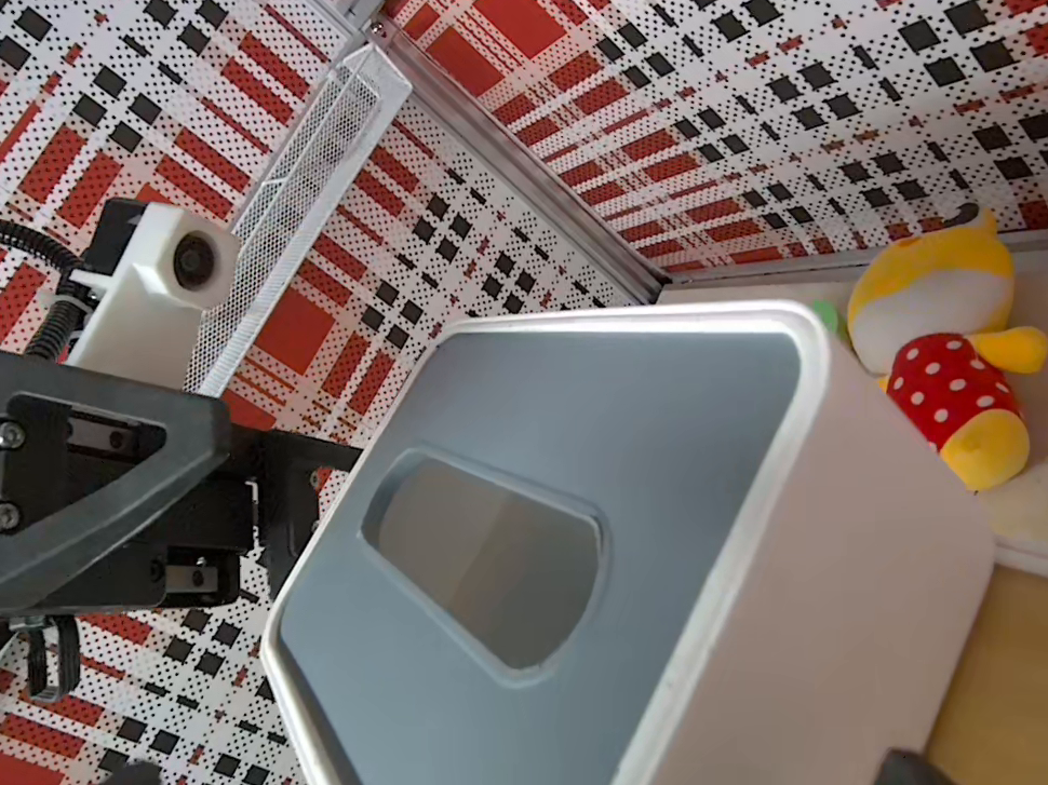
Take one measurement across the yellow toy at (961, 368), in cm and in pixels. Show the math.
True size: about 16.6 cm
Edge pixels: (905, 239), (1009, 478)
Size in pixels = sqrt((1009 - 905)^2 + (478 - 239)^2) = 261 px
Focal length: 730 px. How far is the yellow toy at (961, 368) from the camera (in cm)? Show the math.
Depth = focal length * true size / size in pixels = 730 * 16.6 / 261 = 46.4 cm
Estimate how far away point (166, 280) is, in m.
0.27
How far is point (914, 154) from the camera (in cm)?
57.0
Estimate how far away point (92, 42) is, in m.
0.65
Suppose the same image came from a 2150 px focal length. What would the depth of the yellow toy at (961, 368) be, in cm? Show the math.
Depth = focal length * true size / size in pixels = 2150 * 16.6 / 261 = 136.7 cm
